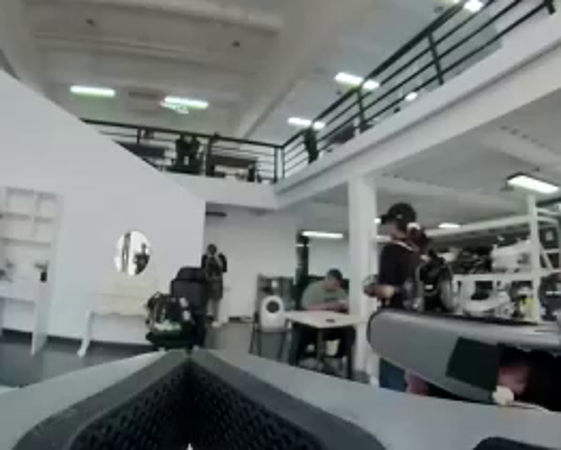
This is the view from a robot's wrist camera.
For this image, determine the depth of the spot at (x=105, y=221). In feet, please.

About 11.3 ft.

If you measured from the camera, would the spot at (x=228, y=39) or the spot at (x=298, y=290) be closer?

The spot at (x=298, y=290).

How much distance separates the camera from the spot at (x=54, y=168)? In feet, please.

About 10.4 ft.

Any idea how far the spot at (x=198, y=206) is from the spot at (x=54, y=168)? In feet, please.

About 6.2 ft.

